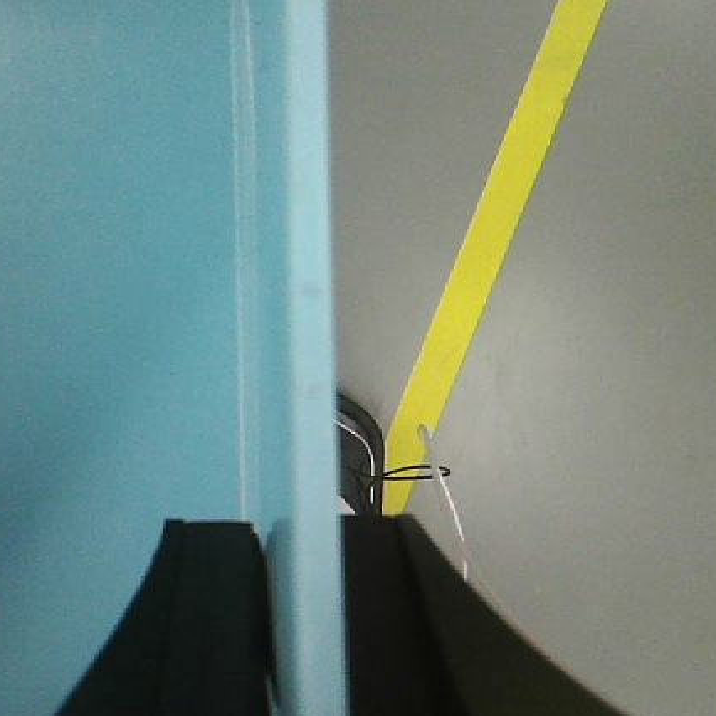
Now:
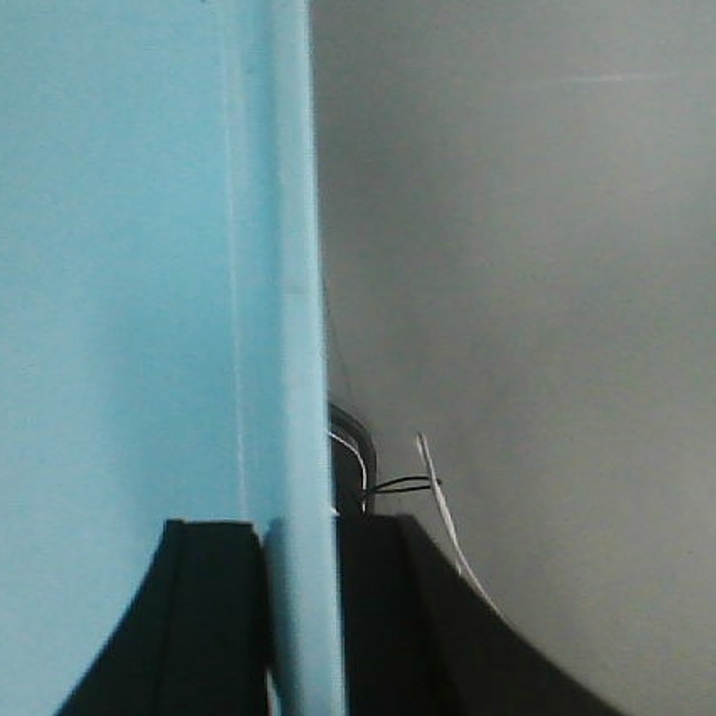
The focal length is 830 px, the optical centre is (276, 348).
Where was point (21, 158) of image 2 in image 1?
[7, 88]
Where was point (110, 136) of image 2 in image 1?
[101, 65]
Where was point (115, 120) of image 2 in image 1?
[106, 48]
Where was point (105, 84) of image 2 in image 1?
[95, 11]
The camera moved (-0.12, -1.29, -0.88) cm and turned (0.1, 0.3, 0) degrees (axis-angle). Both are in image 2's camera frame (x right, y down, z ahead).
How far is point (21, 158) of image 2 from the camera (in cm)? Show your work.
Same point in image 1: (7, 88)
Lens distortion: small
Corrected for the turn = (7, 88) rotated by (-0.1, -0.3, 0) degrees = (2, 89)
Disparity in y = 89 − 158 = -69 px
Pixels from centre = 89 − 348 = -259 px
Depth = (focal length × move down − pixels from centre × move ahead) ÷ disparity = (830 × (-1.29) − (-259) × (-0.88)) ÷ (-69) = (-1070.7 − 227.92) ÷ (-69) = -1298.62 ÷ (-69) = 18.8 cm
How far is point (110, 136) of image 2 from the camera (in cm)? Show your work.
Same point in image 1: (101, 65)
Lens distortion: small
Corrected for the turn = (101, 65) rotated by (-0.1, -0.3, 0) degrees = (97, 66)
Disparity in y = 66 − 136 = -70 px
Pixels from centre = 66 − 348 = -282 px
Depth = (focal length × move down − pixels from centre × move ahead) ÷ disparity = (830 × (-1.29) − (-282) × (-0.88)) ÷ (-70) = (-1070.7 − 248.16) ÷ (-70) = -1318.86 ÷ (-70) = 18.8 cm
